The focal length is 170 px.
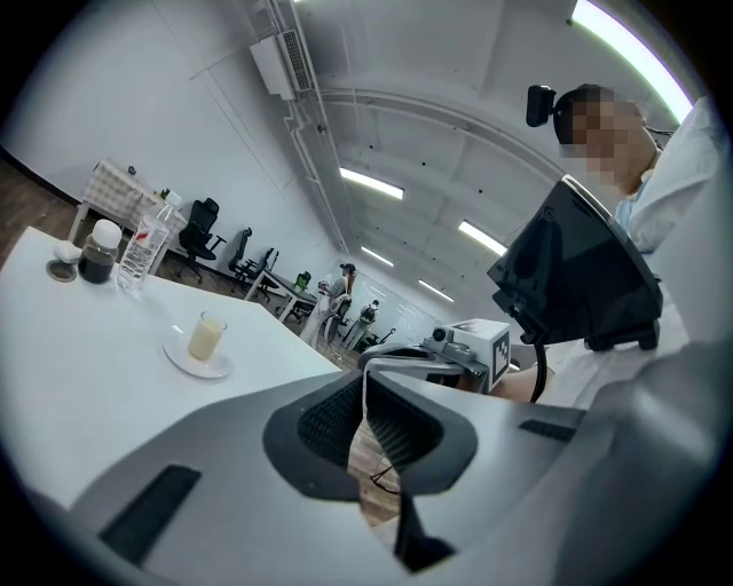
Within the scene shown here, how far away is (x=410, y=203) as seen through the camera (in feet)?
11.38

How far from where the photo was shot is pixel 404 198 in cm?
344.0

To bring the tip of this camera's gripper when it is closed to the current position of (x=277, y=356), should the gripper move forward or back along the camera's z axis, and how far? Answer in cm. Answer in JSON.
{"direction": "forward", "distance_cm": 36.1}

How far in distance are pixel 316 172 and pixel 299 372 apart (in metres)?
3.56

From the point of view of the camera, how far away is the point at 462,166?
209.8cm

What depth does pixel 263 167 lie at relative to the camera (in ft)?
8.04

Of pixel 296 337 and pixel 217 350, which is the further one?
pixel 296 337

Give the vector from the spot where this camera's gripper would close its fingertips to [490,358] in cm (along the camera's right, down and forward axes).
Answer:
(12.4, 1.9, 4.5)

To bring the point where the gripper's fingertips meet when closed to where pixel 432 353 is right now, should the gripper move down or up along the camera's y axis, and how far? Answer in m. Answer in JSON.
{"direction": "down", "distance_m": 0.024}

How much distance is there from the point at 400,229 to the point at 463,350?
4.78 metres

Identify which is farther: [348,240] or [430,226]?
[348,240]

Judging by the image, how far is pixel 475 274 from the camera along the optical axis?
416.5cm

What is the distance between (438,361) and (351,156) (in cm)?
411.2

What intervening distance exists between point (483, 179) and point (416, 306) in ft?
13.31

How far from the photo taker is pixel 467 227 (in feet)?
6.99

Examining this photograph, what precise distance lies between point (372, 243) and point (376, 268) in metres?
0.90

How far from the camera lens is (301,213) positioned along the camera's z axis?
3885 millimetres

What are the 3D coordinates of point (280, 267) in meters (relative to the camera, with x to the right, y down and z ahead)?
(-2.204, -0.605, 4.125)

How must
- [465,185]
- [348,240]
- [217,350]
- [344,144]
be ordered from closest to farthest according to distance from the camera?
[217,350], [465,185], [344,144], [348,240]

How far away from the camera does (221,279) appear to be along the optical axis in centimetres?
262.7

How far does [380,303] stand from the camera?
544.6cm

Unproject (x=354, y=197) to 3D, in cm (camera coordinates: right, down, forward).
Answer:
(-32.5, -250.2, 429.0)

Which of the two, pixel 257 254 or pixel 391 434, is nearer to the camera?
pixel 391 434

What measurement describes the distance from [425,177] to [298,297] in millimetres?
2915

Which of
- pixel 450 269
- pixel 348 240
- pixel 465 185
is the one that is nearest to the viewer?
pixel 465 185

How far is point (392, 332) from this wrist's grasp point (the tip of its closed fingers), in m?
5.28

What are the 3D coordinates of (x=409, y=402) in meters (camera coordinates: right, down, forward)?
(0.020, 0.052, 0.071)
